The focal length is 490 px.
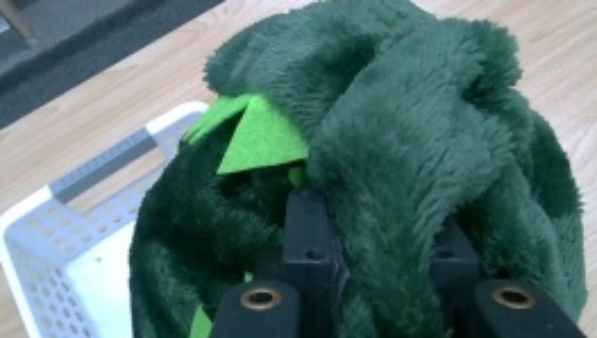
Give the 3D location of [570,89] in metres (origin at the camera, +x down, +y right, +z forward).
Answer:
(-0.068, 0.234, 0.421)

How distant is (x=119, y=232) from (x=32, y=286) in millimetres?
86

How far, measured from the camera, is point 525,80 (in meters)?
0.431

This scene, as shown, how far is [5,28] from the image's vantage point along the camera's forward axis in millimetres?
1337

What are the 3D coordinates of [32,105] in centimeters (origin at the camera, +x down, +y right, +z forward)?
(-16.2, -68.3, 128.7)

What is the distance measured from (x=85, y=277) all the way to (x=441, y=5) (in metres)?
0.406

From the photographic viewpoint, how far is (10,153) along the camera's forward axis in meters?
0.464

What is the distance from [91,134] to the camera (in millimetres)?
462

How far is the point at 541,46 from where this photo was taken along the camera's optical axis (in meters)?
0.447

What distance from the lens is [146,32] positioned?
1370 millimetres

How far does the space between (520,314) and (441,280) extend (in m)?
0.013

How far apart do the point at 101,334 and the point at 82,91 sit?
24.4 cm

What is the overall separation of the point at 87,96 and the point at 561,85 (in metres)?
0.438

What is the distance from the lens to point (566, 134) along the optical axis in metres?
0.399

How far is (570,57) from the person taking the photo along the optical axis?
436 millimetres

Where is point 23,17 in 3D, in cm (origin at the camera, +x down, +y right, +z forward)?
(-43.0, -77.9, 142.9)

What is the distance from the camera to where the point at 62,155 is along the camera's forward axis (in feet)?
1.493
